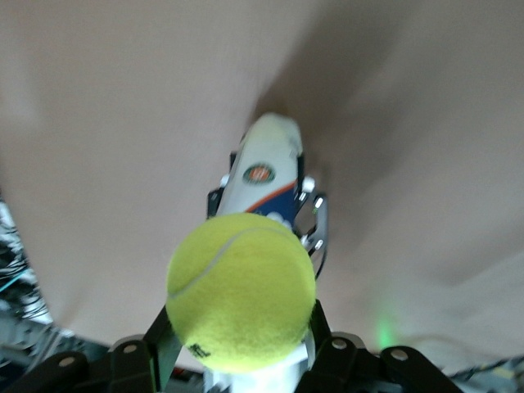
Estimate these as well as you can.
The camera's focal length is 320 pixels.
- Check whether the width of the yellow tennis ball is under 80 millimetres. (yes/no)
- Yes
